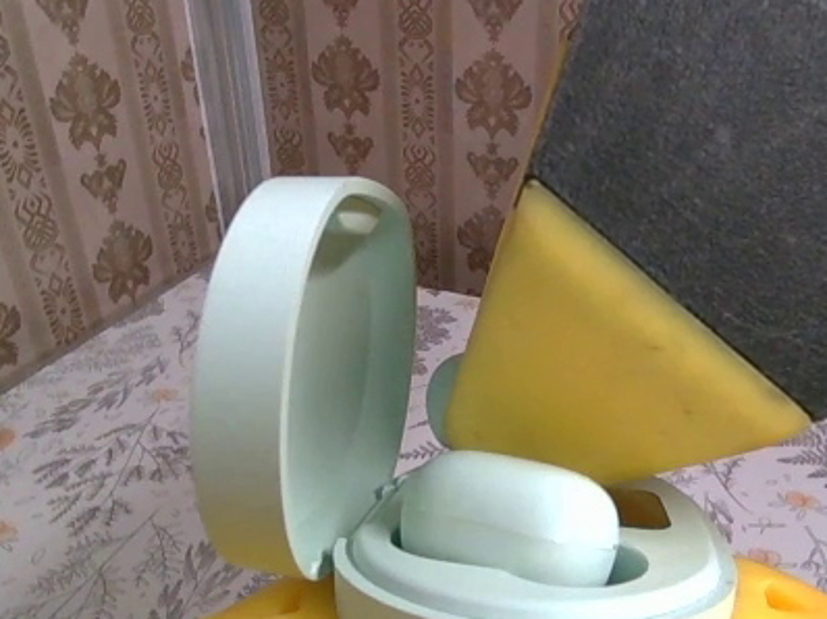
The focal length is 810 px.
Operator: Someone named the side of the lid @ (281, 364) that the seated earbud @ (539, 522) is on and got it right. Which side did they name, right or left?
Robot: right
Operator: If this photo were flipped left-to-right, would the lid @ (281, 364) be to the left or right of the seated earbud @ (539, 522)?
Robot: right
